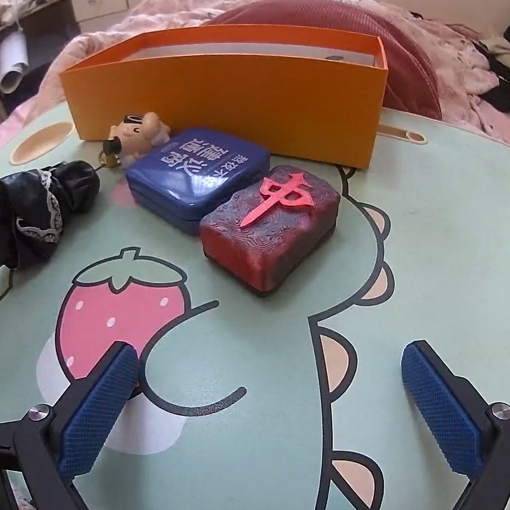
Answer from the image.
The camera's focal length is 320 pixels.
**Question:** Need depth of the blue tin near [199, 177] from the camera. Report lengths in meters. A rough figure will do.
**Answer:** 0.15 m

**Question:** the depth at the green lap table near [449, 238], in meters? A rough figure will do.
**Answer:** 0.16 m

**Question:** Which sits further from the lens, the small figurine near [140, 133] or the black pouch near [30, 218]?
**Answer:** The small figurine

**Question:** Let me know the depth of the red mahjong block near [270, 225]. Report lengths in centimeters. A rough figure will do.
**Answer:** 13 cm

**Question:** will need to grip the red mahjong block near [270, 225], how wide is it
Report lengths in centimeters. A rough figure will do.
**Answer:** 4 cm

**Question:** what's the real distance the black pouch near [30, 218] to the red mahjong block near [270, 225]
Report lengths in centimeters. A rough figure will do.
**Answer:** 13 cm

